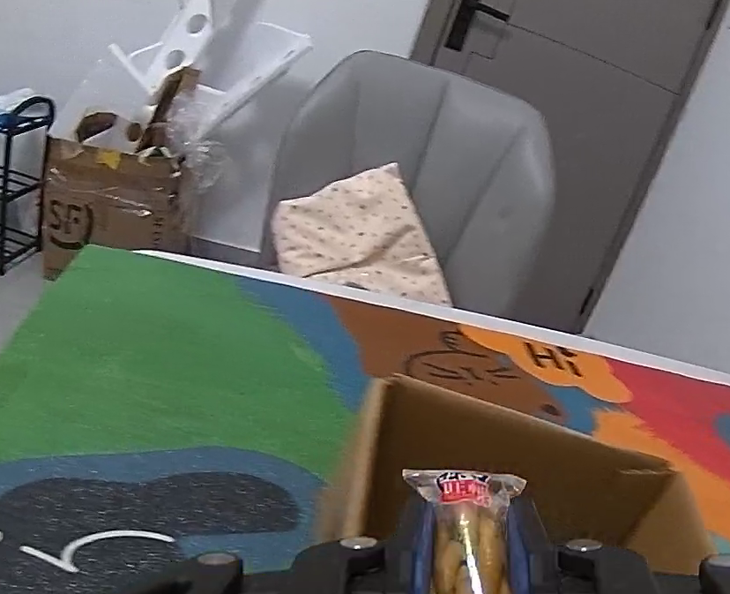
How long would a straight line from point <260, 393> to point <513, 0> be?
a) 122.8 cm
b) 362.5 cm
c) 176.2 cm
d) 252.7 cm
c
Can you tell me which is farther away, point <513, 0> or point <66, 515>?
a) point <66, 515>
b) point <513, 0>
b
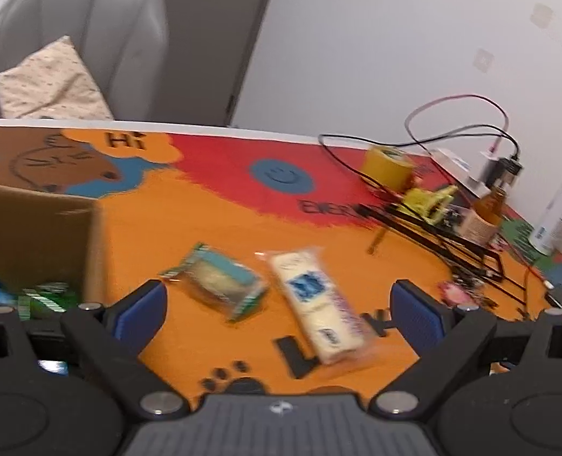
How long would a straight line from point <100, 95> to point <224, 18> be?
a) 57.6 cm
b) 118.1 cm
b
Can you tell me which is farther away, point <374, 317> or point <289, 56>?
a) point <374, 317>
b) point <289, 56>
b
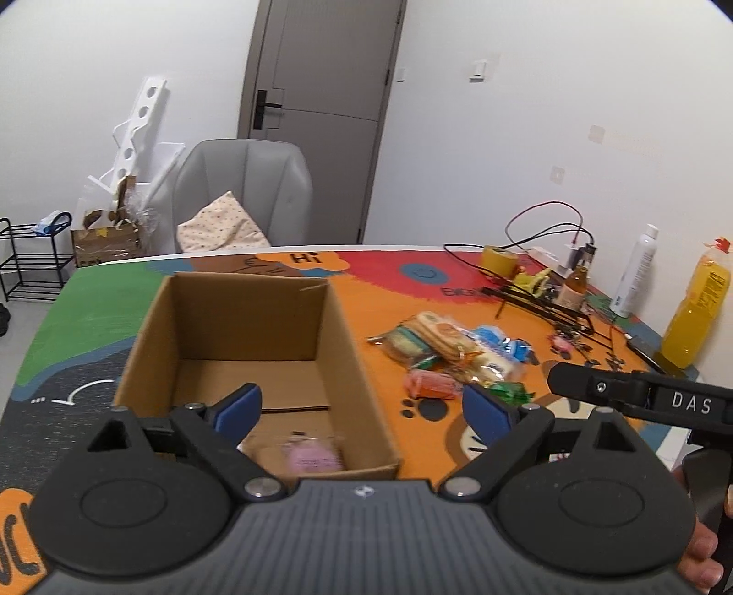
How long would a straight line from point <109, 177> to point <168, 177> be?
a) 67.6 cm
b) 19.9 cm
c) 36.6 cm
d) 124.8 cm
c
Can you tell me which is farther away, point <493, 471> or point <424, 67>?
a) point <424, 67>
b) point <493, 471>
a
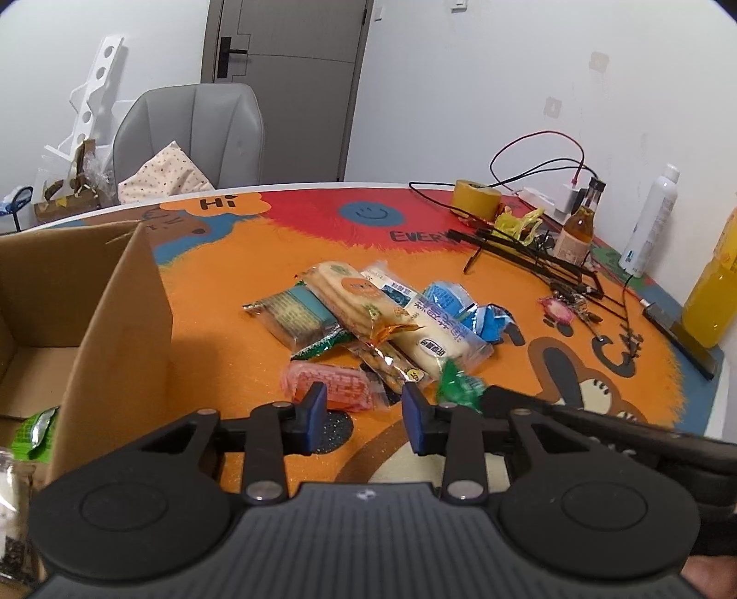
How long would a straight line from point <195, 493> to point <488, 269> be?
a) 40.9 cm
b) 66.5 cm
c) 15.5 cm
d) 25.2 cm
a
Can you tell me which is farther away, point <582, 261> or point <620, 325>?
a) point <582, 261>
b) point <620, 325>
a
